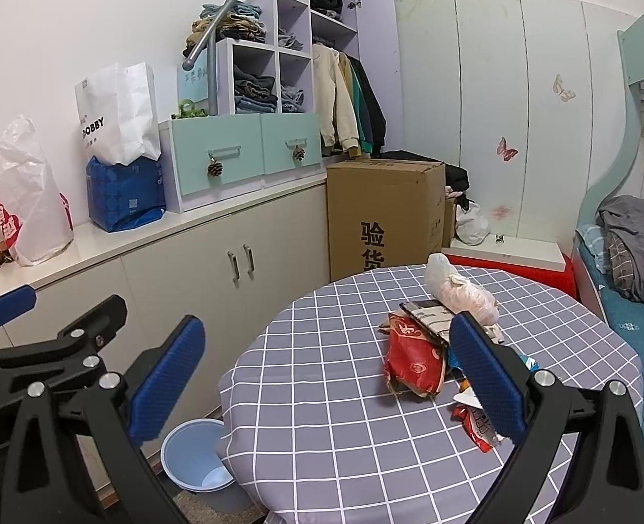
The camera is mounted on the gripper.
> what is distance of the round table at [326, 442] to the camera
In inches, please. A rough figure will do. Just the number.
10
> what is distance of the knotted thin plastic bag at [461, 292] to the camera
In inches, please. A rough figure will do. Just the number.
14
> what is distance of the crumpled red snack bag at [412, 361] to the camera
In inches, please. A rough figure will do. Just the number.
12
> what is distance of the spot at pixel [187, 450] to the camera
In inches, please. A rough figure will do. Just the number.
29
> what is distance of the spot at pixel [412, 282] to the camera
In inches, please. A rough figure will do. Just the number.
22
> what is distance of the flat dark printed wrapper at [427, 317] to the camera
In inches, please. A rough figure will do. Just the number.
14
